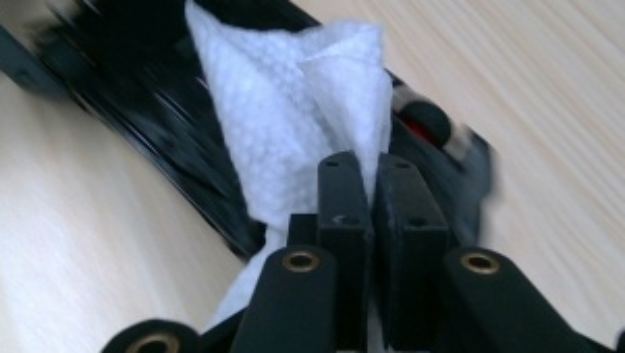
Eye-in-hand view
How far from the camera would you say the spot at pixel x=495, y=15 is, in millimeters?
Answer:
208
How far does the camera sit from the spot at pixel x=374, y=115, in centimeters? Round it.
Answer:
10
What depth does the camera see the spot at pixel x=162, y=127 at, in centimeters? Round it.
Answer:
13
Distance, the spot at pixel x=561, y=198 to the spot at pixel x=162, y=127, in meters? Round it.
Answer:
0.14
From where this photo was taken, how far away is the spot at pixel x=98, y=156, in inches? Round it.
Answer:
6
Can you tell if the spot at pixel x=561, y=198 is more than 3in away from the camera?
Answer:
Yes.
